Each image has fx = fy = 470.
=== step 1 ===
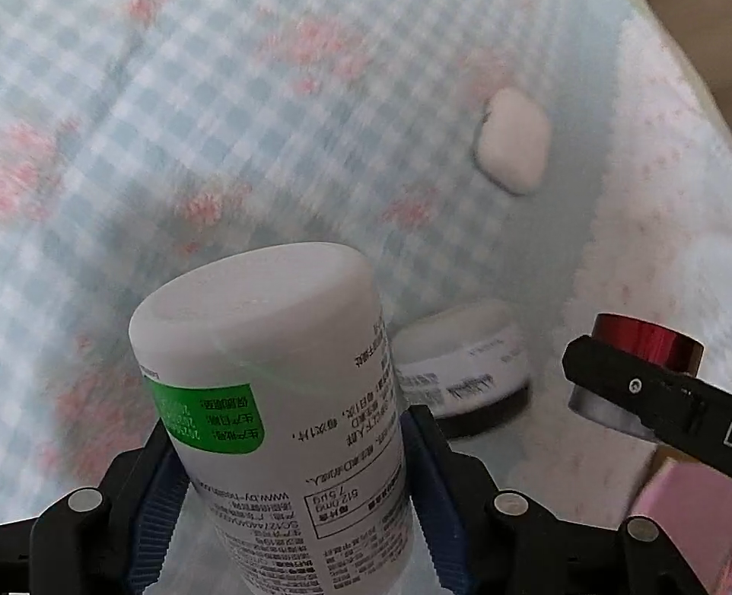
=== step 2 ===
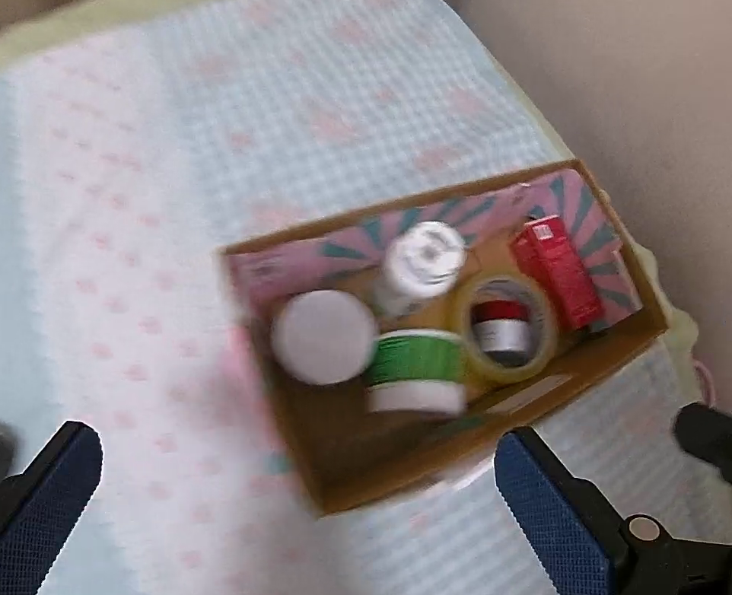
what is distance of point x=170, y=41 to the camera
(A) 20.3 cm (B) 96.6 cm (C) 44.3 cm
(C)
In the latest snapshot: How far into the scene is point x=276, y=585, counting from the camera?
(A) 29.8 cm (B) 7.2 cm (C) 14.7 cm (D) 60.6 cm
(A)
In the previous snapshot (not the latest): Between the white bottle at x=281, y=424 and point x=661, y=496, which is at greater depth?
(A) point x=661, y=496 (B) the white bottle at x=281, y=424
(A)
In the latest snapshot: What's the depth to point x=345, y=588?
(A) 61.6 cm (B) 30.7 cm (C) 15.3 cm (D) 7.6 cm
(B)
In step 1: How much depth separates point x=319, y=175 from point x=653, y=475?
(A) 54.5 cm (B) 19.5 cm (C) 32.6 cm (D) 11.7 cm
(D)
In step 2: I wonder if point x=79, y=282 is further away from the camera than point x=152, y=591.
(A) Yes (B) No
(A)
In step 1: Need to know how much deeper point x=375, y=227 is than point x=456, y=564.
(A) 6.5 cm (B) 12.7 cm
(B)
